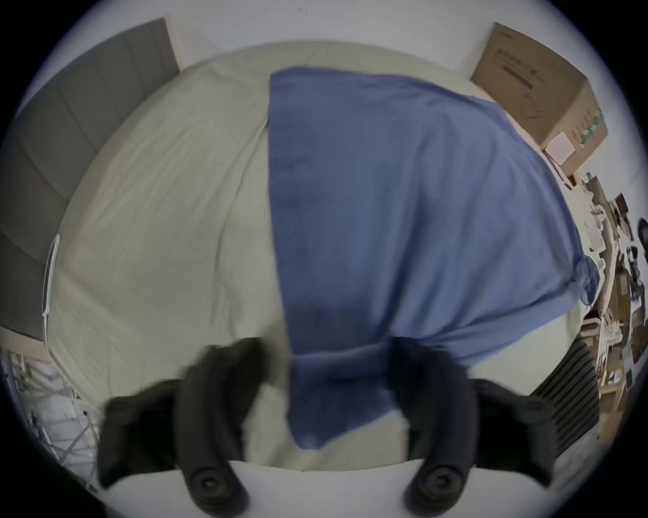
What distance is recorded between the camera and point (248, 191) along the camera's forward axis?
0.440ft

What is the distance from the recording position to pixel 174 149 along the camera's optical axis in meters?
0.161

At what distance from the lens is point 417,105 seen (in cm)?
21.1

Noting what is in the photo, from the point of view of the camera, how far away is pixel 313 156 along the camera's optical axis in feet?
0.552

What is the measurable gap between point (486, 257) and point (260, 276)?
20.8 cm

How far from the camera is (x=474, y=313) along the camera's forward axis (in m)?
0.143

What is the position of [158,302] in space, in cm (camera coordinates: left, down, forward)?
(12.2, 3.1, 10.5)

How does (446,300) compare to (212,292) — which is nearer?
(212,292)

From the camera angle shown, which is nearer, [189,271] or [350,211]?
[189,271]

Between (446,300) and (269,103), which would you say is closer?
(446,300)

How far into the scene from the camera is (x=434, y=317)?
5.57 inches

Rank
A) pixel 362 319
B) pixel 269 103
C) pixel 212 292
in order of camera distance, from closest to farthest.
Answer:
pixel 212 292 → pixel 362 319 → pixel 269 103

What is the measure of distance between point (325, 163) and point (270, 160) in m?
0.052

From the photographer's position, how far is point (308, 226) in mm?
141

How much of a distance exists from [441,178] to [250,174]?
190 mm

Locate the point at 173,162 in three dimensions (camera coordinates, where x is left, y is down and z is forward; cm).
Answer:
(16.7, -10.9, 15.2)

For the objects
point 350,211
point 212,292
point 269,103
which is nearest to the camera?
point 212,292

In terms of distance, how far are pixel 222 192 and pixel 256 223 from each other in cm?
4.6

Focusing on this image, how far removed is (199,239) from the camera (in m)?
0.121

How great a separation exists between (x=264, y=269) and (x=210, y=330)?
2.10 inches

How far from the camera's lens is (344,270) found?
0.142 meters

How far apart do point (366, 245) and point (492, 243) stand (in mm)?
147

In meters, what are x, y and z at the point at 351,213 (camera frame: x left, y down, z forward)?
(-0.023, -0.038, 0.154)
